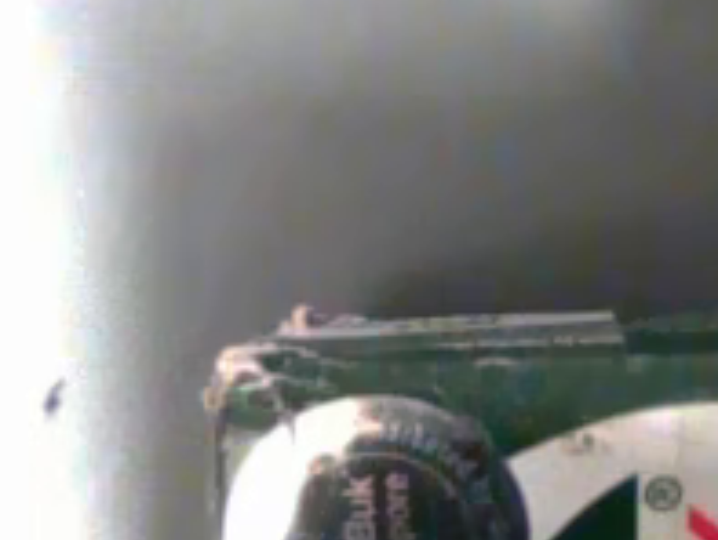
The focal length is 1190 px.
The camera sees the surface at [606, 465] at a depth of 0.068 meters.
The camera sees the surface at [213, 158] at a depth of 0.099 meters.
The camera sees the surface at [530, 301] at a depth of 0.095 meters.
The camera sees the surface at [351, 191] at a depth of 0.097 meters.
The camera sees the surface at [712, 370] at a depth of 0.066 meters.
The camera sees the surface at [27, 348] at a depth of 0.102 meters.
